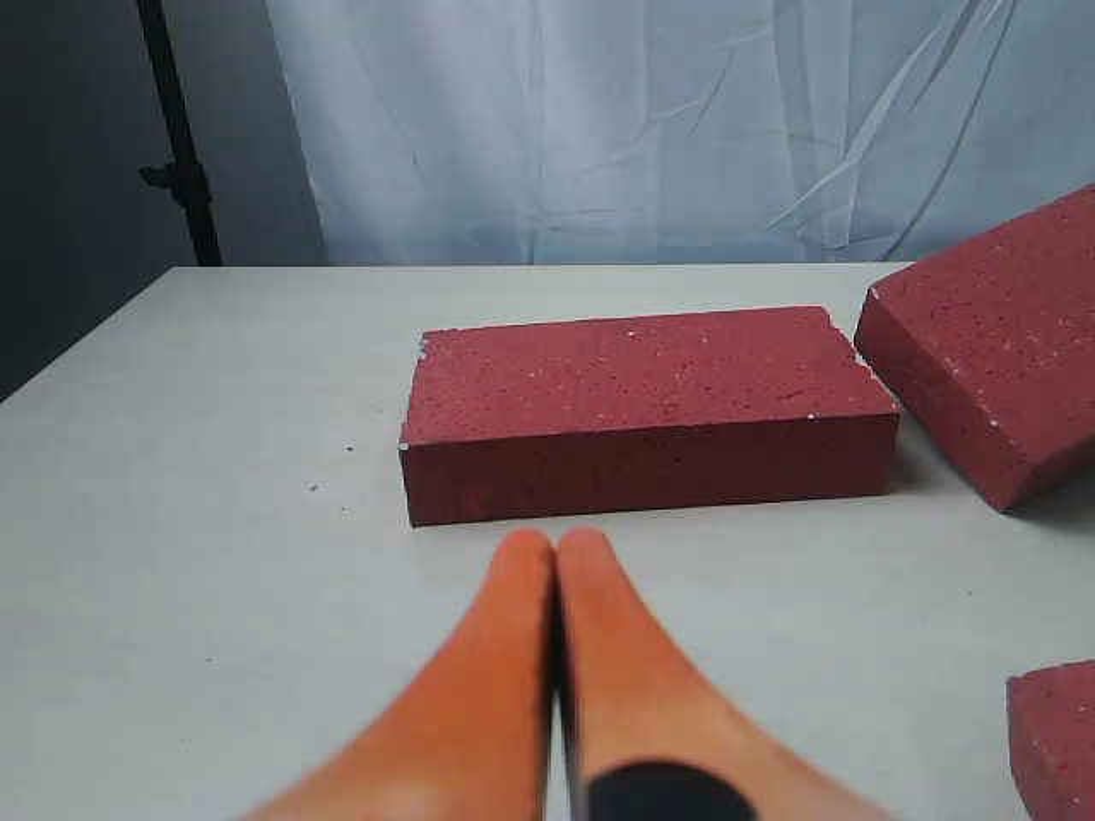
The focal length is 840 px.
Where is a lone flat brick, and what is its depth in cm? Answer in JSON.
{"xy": [642, 413], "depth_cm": 40.4}
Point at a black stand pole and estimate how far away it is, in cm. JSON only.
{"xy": [180, 139], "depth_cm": 73.3}
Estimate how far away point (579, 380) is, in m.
0.433
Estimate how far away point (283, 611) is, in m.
0.375
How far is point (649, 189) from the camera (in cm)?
69.7
